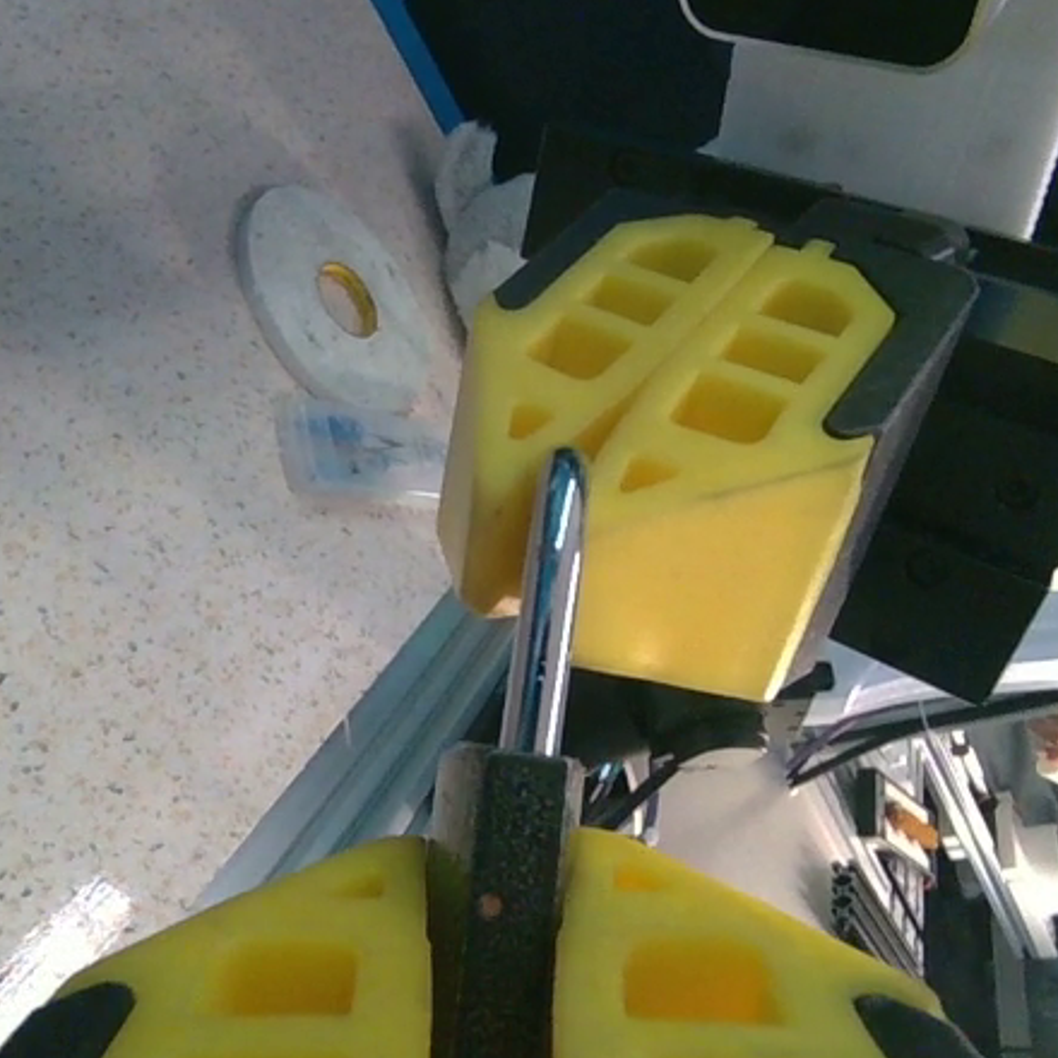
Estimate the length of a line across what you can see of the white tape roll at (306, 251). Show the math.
Physical span ≈ 12.2 cm
Edges: (257, 201), (407, 407)
Span in pixels = √((407 − 257)² + (407 − 201)²) = 255 px
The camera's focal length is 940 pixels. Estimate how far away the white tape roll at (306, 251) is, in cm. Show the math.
Distance = focal length × physical span ÷ span in pixels = 940 × 12.2 ÷ 255 = 45.0 cm
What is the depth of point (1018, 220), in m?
0.143
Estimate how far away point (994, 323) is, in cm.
13.9
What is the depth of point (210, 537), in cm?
36.4
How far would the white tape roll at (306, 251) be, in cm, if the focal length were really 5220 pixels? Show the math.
Distance = focal length × physical span ÷ span in pixels = 5220 × 12.2 ÷ 255 = 249.7 cm
